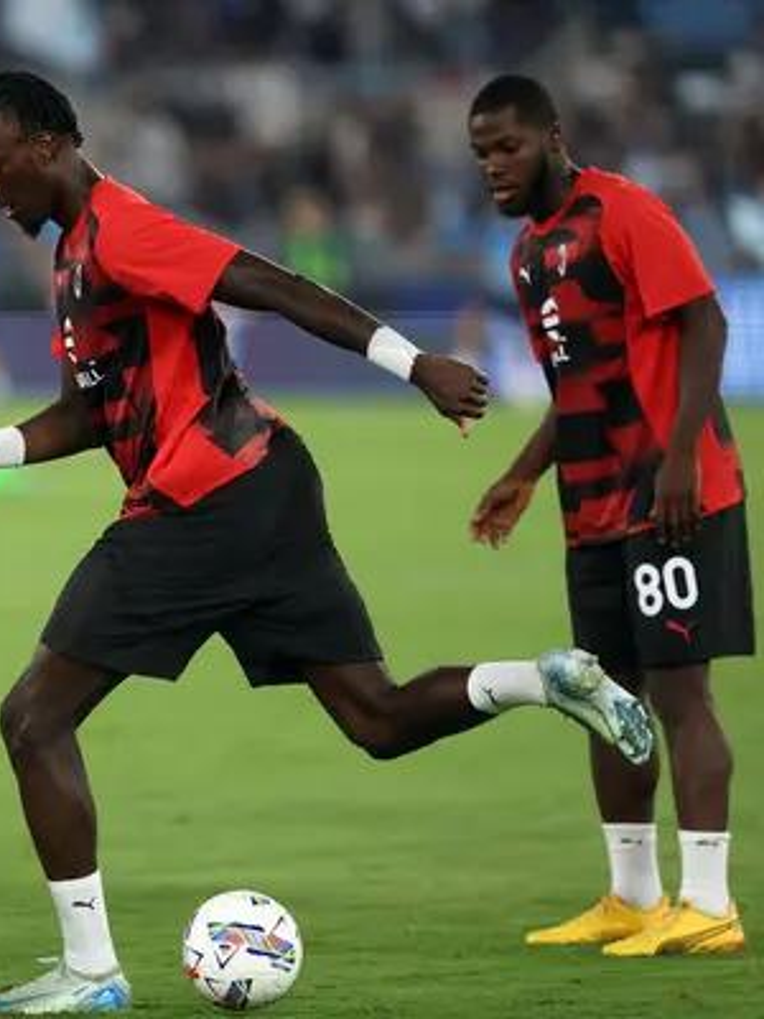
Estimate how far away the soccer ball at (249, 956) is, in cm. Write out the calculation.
Opposite edges: (181, 949), (303, 949)
Real size ≈ 30.6 cm
Size in pixels = 303 - 181 = 122 px
Focal length ≈ 5860 px
Depth = focal length × real size / size in pixels = 5860 × 30.6 / 122 = 1469.8 cm
